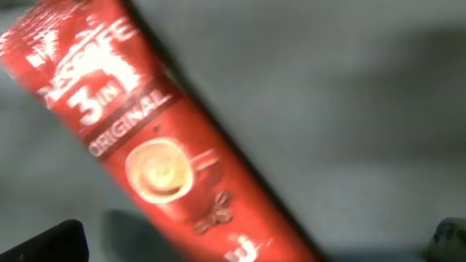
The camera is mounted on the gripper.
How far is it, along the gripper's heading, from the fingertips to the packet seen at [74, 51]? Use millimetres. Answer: 13
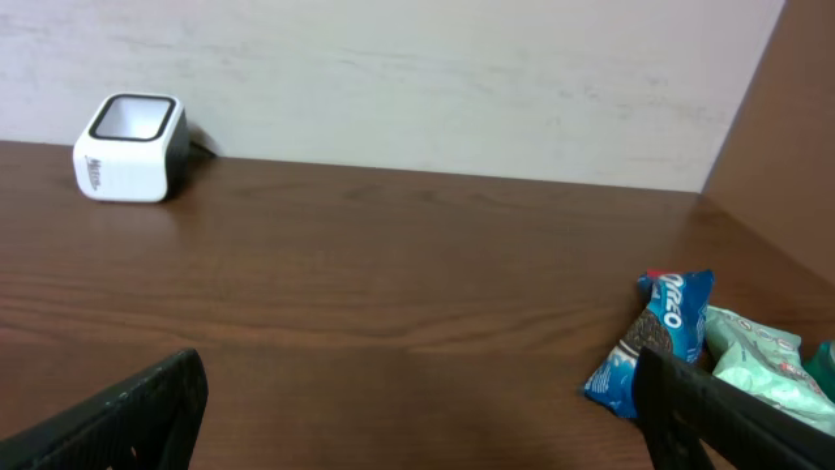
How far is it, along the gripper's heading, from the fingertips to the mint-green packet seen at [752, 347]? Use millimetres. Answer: 198
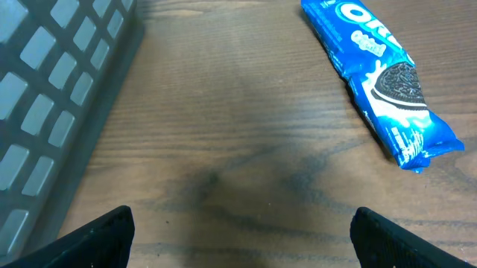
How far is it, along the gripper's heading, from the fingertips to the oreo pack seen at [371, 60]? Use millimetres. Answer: 133
